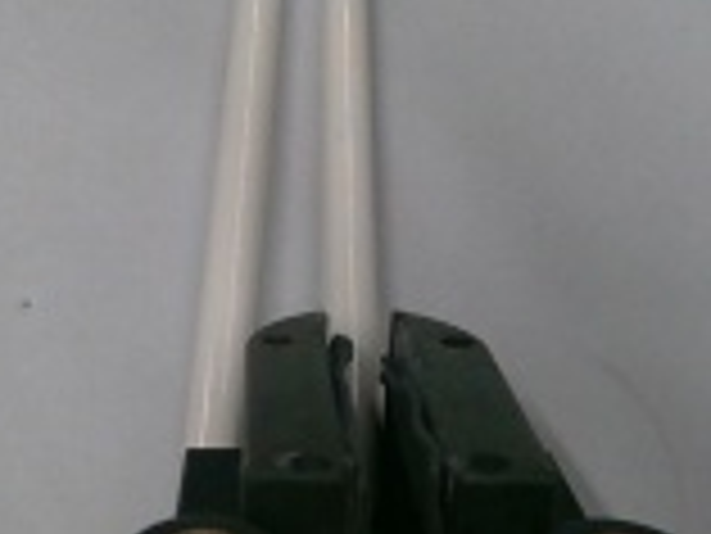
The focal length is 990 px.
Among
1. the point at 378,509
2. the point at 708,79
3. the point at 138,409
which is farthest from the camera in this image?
the point at 708,79

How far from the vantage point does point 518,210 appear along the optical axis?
124mm

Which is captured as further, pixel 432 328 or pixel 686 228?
pixel 686 228

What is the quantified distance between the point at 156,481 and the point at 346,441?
0.04 metres

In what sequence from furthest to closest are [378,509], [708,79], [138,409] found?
[708,79] > [138,409] > [378,509]

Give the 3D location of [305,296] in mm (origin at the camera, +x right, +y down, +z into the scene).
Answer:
(-6, 3, 111)

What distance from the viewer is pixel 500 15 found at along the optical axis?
0.442 ft

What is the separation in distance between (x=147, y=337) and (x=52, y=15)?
48 millimetres

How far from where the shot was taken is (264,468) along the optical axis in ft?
0.24

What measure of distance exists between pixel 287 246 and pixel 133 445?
30 millimetres

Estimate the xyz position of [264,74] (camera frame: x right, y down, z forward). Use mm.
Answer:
(-12, -25, 129)

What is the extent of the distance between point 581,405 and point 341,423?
43mm

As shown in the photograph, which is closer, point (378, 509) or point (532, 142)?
point (378, 509)

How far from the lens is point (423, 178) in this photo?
125 mm

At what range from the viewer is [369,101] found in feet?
0.42

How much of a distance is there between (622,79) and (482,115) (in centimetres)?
1.9

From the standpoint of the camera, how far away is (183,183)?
122mm

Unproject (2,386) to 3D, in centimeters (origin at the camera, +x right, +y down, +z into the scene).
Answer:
(-4.1, 1.4, 11.1)

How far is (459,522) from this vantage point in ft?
0.23

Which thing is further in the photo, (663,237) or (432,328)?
(663,237)

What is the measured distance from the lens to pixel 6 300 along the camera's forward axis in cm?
11.5

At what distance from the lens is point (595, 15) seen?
0.445 ft

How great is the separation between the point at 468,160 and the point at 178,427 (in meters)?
0.05
